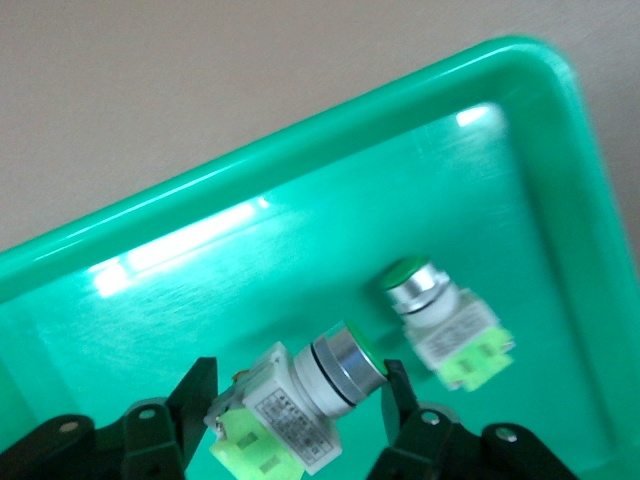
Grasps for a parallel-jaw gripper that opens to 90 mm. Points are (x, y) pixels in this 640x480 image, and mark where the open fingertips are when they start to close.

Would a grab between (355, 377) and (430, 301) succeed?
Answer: No

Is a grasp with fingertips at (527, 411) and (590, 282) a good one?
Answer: No

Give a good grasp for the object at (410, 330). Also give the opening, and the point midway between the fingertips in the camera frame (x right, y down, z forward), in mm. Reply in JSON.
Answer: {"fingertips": [[391, 348], [483, 274]], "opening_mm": 59, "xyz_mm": [58, 34, 196]}

